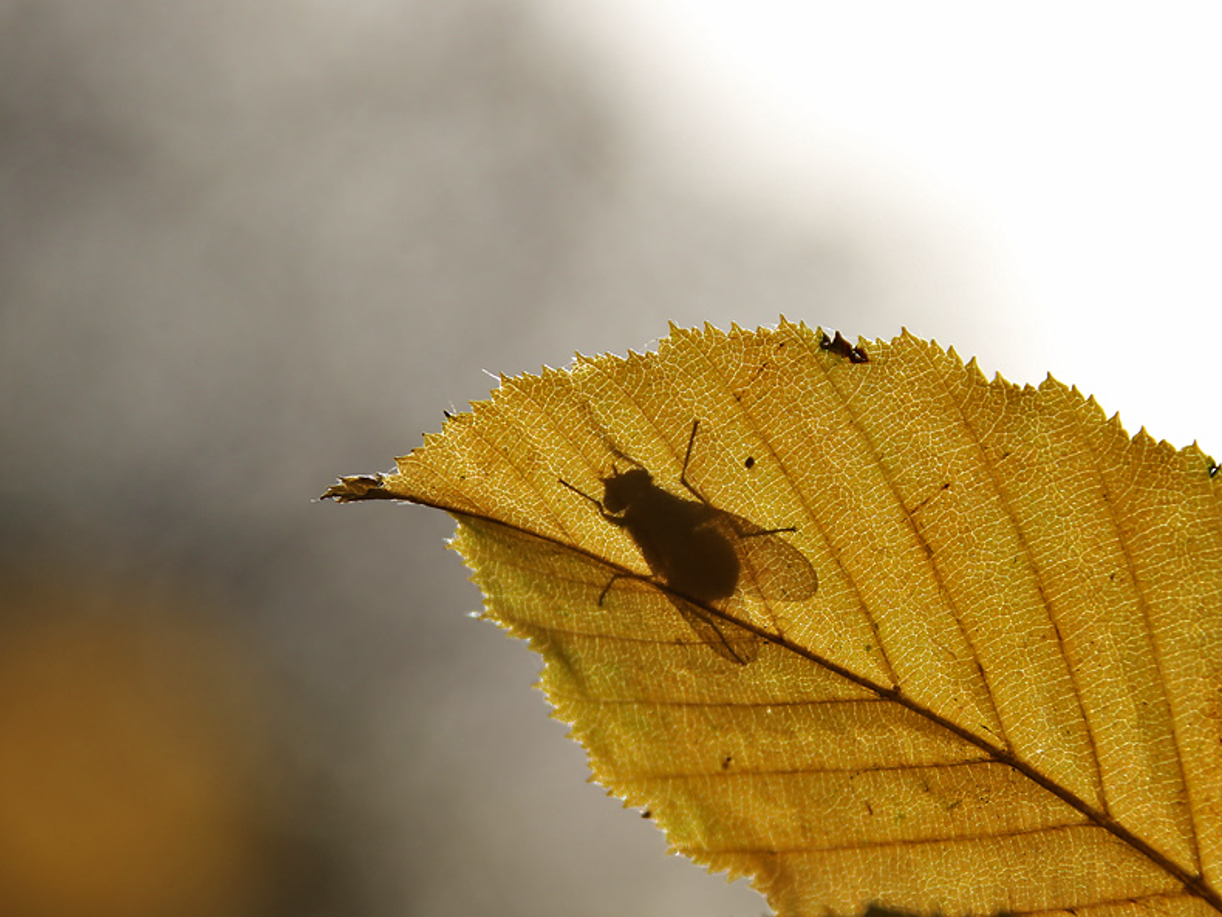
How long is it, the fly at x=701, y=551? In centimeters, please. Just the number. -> 1.1
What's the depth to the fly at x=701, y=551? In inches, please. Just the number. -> 2.4
